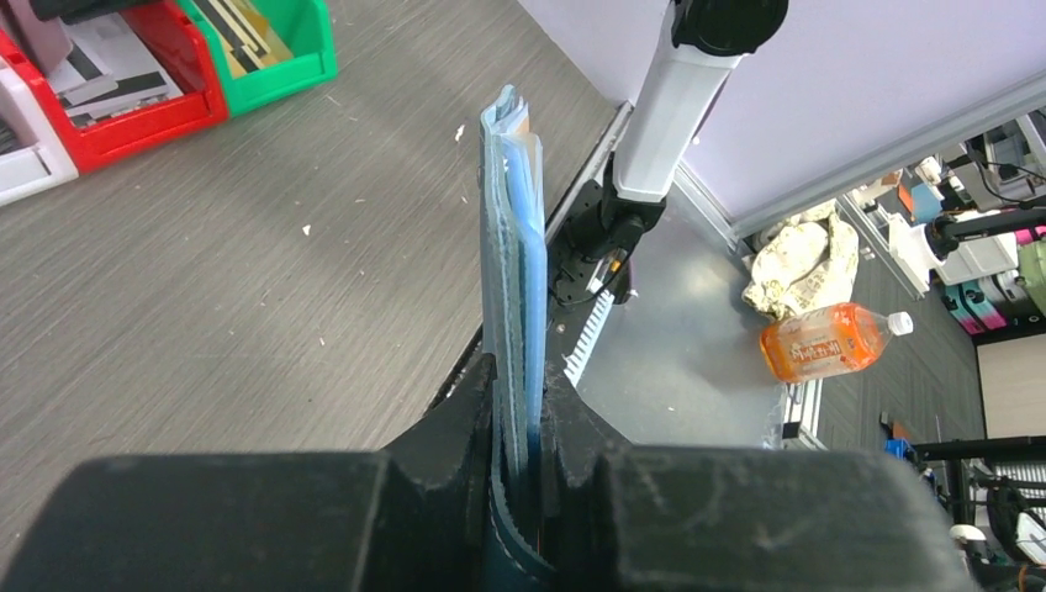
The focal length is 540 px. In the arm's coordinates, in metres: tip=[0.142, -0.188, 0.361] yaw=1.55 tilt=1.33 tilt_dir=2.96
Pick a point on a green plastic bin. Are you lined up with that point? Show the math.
Green plastic bin: at (278, 80)
Going straight down, the gripper lands at: (272, 470)
Gap right in the image ≈ -0.062 m
Gap up in the image ≈ 0.327 m
Image right, in the arm's axes = (cos(yaw), sin(yaw)) = (cos(1.55), sin(1.55)) = (0.021, 1.000)
Image up, in the arm's axes = (-sin(yaw), cos(yaw)) = (-1.000, 0.021)
Move = gap right · image right + gap up · image up = -0.062 · (0.021, 1.000) + 0.327 · (-1.000, 0.021) = (-0.328, -0.055) m
New position = tip + move = (0.142, -0.188) + (-0.328, -0.055) = (-0.186, -0.243) m
Distance to move = √((-0.328)² + (-0.055)²) = 0.333 m
Lined up (within 0.02 m)? 0.333 ≥ 0.02, so no
